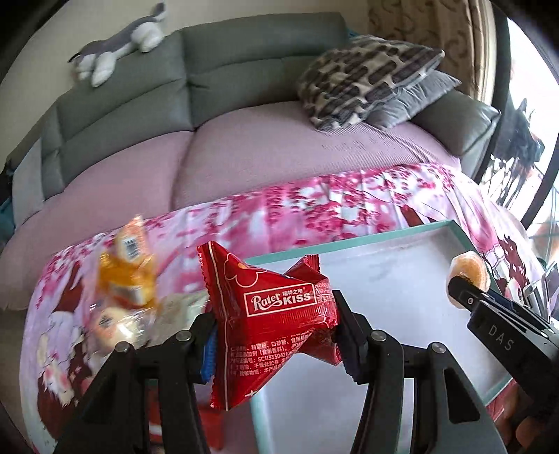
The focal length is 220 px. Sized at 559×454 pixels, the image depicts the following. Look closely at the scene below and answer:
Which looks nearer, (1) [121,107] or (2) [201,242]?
(2) [201,242]

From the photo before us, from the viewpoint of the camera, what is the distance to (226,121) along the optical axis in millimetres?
629

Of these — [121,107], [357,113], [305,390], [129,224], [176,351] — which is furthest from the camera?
[121,107]

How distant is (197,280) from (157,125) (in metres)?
0.78

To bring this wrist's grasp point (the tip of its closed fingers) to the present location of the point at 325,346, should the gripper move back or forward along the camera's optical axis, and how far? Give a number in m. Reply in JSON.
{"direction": "back", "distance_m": 0.034}

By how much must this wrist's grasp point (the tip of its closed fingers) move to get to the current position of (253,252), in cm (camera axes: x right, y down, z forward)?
(-3.0, -2.0, 13.1)

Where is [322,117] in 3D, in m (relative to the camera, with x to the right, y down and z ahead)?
(0.107, -0.300, 0.454)

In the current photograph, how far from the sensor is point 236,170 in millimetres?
401

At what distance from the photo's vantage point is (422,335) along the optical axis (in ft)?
0.56

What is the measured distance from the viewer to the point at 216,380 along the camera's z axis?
7.9 cm

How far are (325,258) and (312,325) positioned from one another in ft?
0.53

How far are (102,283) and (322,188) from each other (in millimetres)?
351

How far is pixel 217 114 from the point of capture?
2.375 feet

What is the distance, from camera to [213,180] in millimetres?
398

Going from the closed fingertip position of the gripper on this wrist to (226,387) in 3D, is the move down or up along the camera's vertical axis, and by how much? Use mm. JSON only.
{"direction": "down", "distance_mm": 31}

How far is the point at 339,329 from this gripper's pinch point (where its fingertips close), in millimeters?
50

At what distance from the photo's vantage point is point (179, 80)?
649 mm

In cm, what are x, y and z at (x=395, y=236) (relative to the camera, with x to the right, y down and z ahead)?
(14.1, -0.5, 23.3)

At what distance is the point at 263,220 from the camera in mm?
295

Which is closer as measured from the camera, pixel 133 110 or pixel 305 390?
pixel 305 390

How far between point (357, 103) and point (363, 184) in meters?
0.25

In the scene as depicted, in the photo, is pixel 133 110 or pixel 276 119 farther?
pixel 133 110

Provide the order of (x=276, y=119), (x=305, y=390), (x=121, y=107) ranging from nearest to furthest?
(x=305, y=390) → (x=276, y=119) → (x=121, y=107)

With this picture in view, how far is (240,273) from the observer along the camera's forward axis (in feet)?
0.29

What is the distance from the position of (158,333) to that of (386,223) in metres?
0.31

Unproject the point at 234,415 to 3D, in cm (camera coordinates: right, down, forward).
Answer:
(-4.0, 16.1, 14.6)

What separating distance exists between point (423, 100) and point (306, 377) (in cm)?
70.5
